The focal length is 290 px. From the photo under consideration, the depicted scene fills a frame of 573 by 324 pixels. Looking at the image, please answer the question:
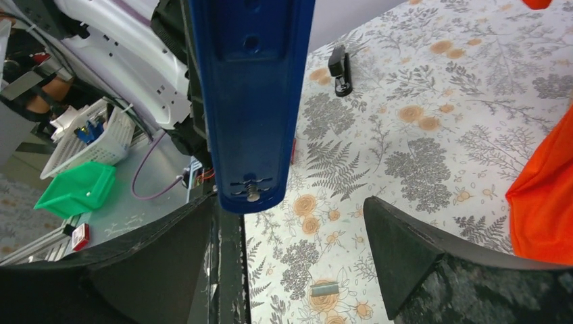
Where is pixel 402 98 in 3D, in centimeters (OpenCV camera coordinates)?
(20.4, -12.0, 52.7)

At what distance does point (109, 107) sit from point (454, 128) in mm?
1051

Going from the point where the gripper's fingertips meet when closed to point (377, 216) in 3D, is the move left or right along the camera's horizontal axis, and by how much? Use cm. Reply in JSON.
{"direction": "right", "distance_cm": 3.9}

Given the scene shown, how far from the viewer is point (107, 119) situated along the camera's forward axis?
957 mm

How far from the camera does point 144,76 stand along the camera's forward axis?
469mm

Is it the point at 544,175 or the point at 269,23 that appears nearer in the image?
the point at 269,23

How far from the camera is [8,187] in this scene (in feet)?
6.23

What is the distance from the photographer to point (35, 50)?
0.74m

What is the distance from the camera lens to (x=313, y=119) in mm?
604

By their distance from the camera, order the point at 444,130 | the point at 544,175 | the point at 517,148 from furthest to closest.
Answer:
the point at 444,130, the point at 517,148, the point at 544,175

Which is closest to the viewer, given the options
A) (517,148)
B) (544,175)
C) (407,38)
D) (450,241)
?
(450,241)

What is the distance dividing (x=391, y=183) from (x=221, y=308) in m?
0.31

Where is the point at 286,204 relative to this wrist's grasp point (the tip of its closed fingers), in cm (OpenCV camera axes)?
(-0.5, 4.9, 34.8)

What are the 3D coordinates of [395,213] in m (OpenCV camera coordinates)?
(0.041, 0.019, 0.113)

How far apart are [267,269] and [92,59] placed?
40.5cm

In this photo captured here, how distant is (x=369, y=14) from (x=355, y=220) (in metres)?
0.62

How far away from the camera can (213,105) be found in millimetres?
101

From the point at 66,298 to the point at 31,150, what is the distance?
2.87m

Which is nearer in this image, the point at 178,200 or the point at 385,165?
the point at 385,165

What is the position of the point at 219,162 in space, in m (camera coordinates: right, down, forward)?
(-0.031, -0.001, 0.129)

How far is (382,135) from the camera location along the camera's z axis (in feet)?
1.62

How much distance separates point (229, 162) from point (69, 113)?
1.48 m

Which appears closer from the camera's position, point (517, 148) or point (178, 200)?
point (517, 148)

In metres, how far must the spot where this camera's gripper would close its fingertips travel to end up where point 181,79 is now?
0.27

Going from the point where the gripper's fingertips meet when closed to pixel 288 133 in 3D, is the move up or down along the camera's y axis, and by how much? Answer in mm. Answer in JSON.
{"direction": "up", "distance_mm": 31}

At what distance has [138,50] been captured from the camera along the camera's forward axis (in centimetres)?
35.1

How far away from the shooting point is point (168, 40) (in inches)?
11.67
